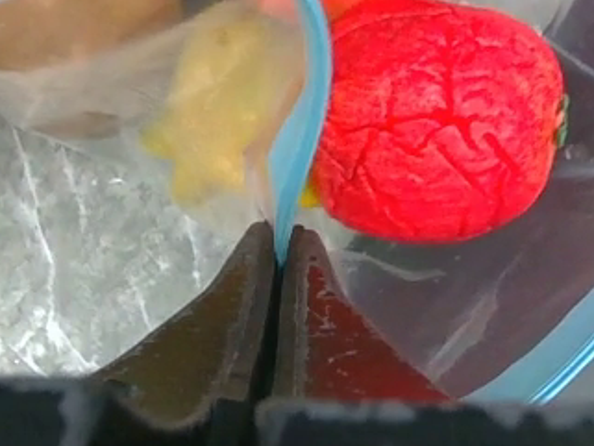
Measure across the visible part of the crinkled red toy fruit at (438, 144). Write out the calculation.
Physical size ≈ 5.9 cm
Opposite edges: (425, 241), (457, 6)
Size in pixels = √((457 - 425)² + (241 - 6)²) = 237 px
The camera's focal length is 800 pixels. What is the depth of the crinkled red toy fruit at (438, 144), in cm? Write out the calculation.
Distance = focal length × physical size / size in pixels = 800 × 5.9 / 237 = 19.9 cm
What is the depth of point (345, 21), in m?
0.206
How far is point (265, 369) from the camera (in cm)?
8.8
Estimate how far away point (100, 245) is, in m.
0.307
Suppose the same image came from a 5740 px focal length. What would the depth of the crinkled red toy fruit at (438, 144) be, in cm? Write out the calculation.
Distance = focal length × physical size / size in pixels = 5740 × 5.9 / 237 = 142.9 cm
